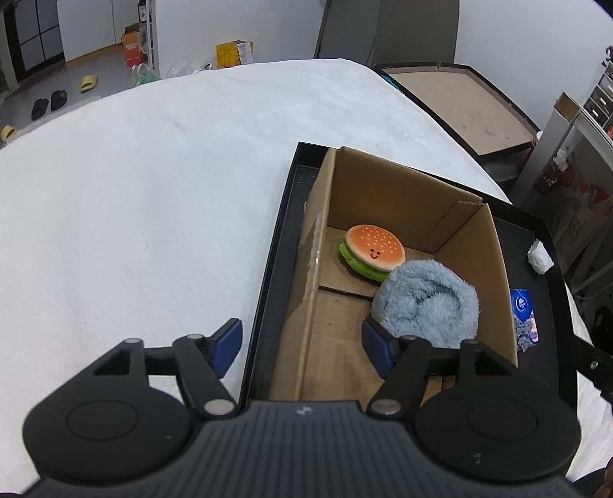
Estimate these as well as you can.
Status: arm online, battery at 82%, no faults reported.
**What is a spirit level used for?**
It is used to check whether a surface is level or upright.

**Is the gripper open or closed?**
The gripper is open.

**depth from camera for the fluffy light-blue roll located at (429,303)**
18.0 cm

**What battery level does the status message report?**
82%

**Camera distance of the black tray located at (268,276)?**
23.0 cm

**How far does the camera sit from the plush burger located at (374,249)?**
22.5 cm

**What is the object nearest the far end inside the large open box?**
It is a toy burger with an orange bun and a green layer.

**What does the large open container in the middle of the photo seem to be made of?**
It seems to be made of brown cardboard.

